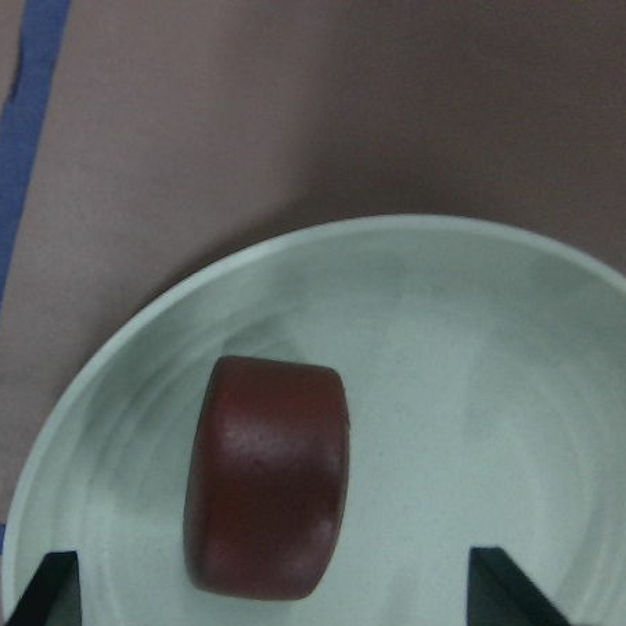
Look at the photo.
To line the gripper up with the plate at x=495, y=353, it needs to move 6 cm right.
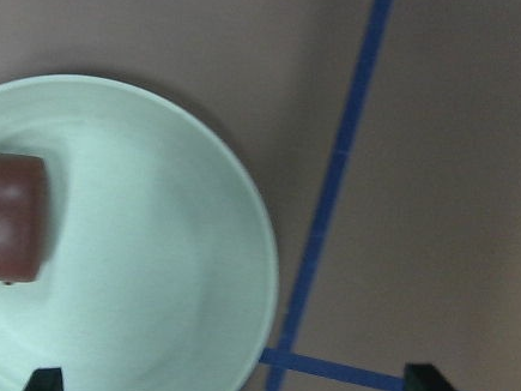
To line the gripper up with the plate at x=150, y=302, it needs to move 3 cm left.
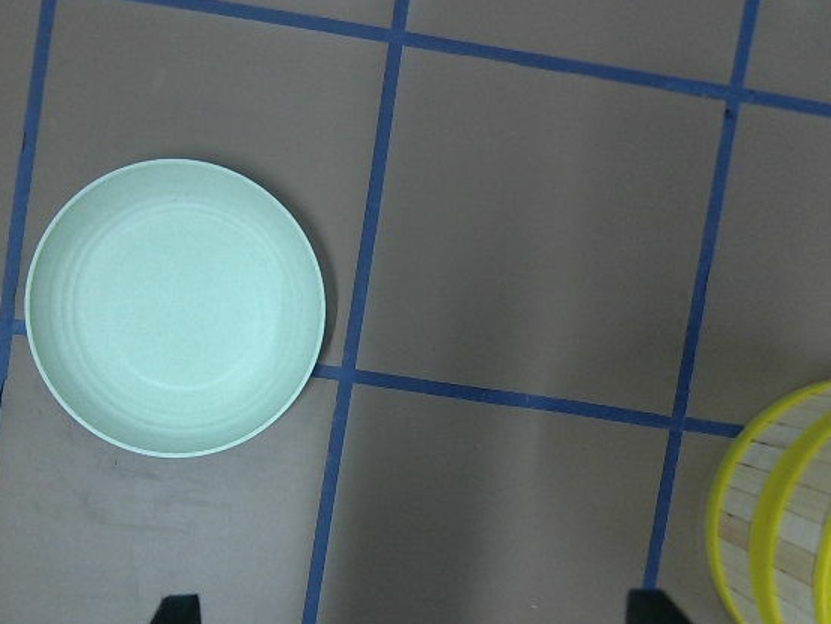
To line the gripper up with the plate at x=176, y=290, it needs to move 14 cm left.
